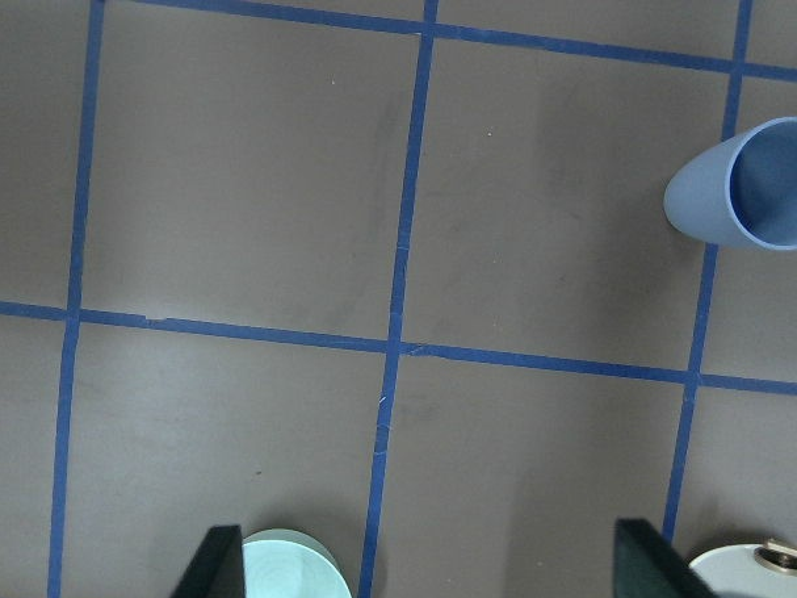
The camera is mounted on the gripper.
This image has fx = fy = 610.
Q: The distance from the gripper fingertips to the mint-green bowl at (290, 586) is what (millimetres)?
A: 373 millimetres.
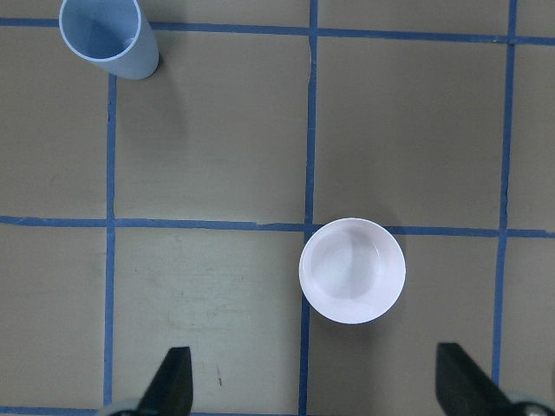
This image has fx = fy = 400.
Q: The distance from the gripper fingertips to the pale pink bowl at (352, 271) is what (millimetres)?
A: 344 millimetres.
